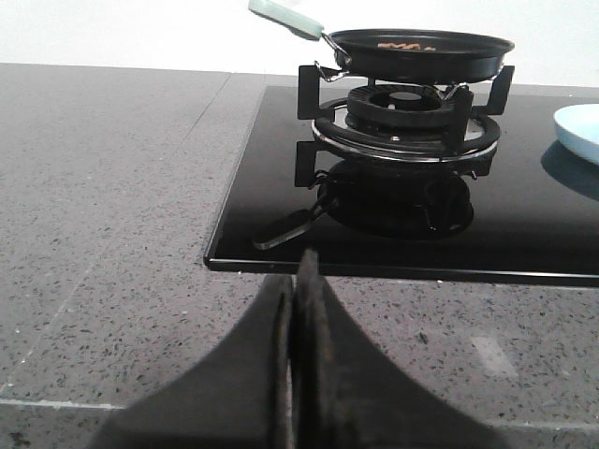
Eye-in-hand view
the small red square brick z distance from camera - not in this picture
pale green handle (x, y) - (285,16)
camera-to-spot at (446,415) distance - 61 mm
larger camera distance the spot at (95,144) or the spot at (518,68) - the spot at (518,68)
